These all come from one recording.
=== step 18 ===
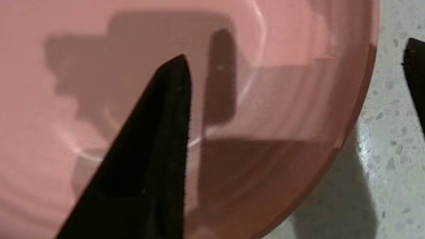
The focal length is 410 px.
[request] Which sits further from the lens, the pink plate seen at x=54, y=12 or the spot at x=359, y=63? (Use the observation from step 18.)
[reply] pink plate seen at x=54, y=12
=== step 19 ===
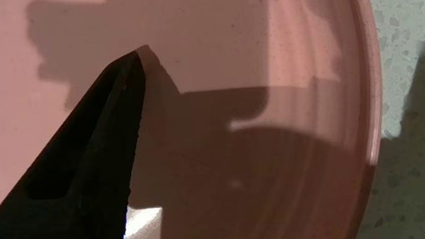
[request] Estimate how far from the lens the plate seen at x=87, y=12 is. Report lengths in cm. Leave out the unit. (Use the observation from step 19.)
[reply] 13.6
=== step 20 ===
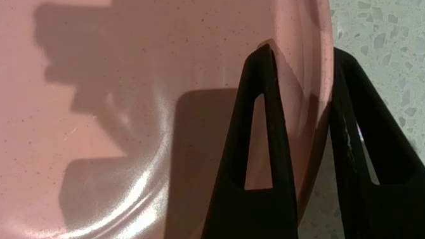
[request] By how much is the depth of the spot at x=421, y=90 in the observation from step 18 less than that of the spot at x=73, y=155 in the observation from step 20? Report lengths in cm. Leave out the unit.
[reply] 4.0
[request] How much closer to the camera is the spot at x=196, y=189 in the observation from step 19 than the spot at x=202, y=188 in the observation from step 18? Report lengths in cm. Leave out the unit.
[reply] 3.5
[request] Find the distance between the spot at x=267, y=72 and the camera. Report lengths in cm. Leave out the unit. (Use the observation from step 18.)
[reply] 16.6
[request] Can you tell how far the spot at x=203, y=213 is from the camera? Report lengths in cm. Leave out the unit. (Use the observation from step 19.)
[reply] 13.5
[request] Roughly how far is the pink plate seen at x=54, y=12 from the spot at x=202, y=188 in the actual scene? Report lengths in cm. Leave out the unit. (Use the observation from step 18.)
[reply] 9.3
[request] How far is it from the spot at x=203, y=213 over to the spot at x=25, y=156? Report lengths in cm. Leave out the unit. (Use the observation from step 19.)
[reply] 6.0
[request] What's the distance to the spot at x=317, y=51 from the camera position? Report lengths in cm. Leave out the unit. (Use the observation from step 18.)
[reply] 15.9
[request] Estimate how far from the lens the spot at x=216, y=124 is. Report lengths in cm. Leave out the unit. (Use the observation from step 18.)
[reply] 17.0
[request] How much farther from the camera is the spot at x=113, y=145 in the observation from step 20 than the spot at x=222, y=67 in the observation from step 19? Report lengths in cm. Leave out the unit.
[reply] 2.0
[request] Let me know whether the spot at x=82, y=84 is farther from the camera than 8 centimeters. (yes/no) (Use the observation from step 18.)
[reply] Yes.
